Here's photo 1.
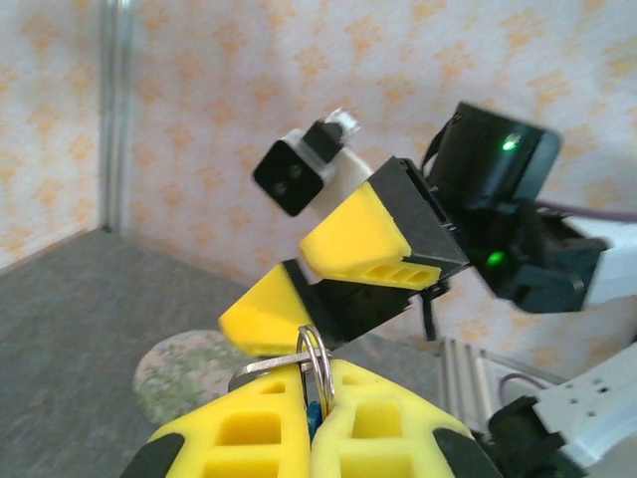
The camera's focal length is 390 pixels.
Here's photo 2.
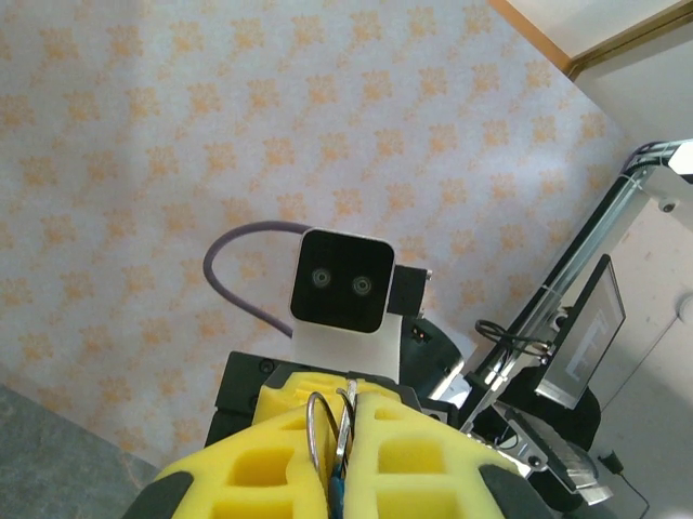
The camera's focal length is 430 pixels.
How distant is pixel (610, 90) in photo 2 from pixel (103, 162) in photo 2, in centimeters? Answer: ~262.4 cm.
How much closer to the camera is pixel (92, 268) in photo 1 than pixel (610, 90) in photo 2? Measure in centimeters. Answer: 166.5 cm.
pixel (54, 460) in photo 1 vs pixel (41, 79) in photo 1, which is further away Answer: Pixel (41, 79) in photo 1.
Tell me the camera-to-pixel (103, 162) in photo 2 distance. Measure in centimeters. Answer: ~67.4 cm.
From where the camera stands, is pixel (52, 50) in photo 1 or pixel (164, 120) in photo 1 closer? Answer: Pixel (52, 50) in photo 1.
